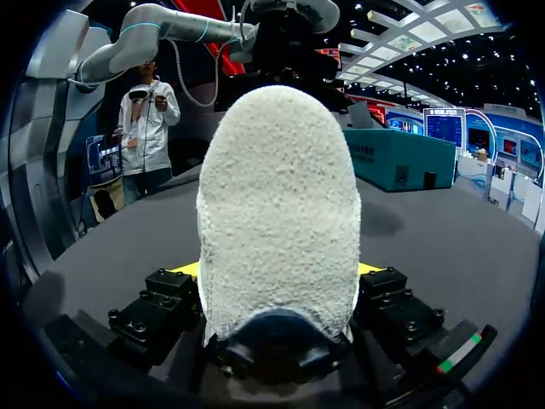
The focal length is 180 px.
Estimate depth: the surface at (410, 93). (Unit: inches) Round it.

173 in

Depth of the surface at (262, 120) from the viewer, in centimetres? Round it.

6 cm

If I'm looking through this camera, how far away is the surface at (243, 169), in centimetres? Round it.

6 cm

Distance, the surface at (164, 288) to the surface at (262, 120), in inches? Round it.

3 in

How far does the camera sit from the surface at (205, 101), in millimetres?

2246 mm

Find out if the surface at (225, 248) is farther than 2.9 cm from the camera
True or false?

True

